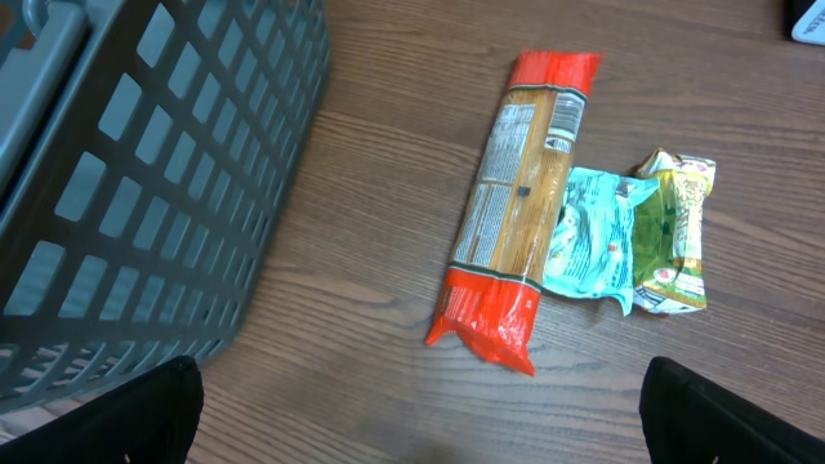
1. How much space is there between your fingertips and the teal packet at [588, 266]?
A) 104 cm
B) 28 cm
C) 54 cm
D) 201 cm
B)
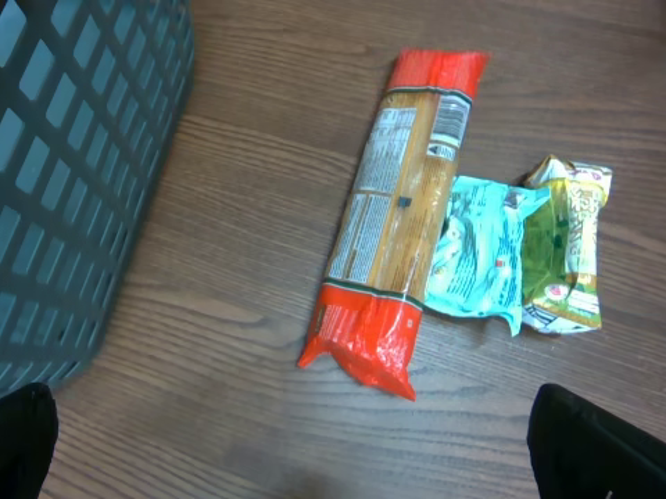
2. How much space is there between your fingertips and the teal packet at [472, 289]?
A) 13 cm
B) 19 cm
C) 28 cm
C)
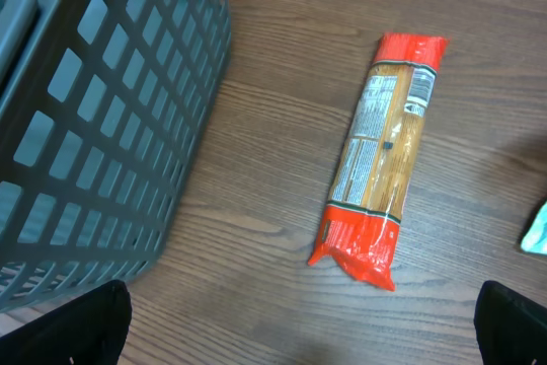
3. How much space is there between your fingertips and the basket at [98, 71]?
A) 35 cm
B) 17 cm
B)
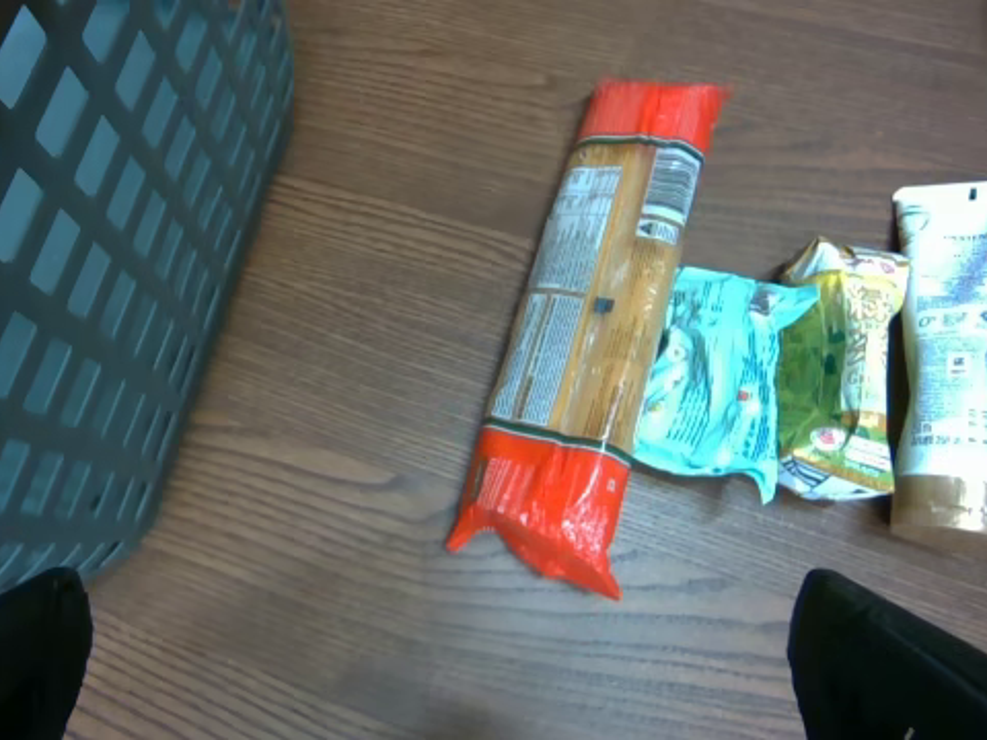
4. How much space is there between your fingertips and the long orange-red package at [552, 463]?
A) 35 cm
B) 24 cm
C) 52 cm
D) 77 cm
B)
